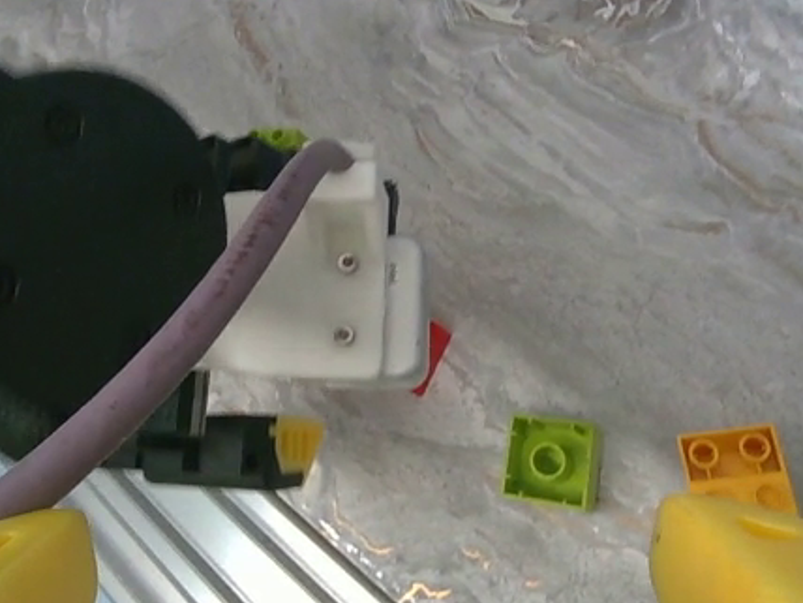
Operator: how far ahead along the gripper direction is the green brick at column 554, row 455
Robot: roughly 14.8 cm
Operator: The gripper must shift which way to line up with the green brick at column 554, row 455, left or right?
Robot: right
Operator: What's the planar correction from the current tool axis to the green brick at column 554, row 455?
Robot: right: 7.2 cm, down: 11.3 cm
